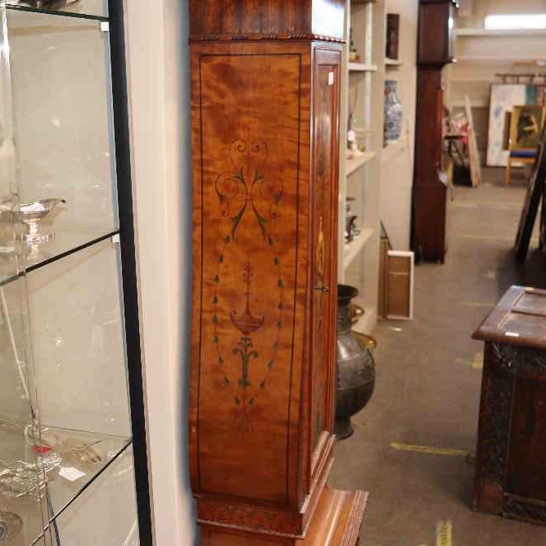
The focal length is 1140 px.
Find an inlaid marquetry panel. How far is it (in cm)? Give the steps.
Position in the image: (249, 267)
Edges: (245, 496), (252, 47)
Span in the image = √((252 - 245)² + (496 - 47)²) = 449 px
Actual span ≈ 89.3 cm
Distance from the camera = focal length · actual span / span in the image = 1140 · 89.3 / 449 = 226.7 cm
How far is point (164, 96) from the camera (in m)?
2.172
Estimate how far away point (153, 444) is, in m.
2.305
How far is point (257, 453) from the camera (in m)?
2.322
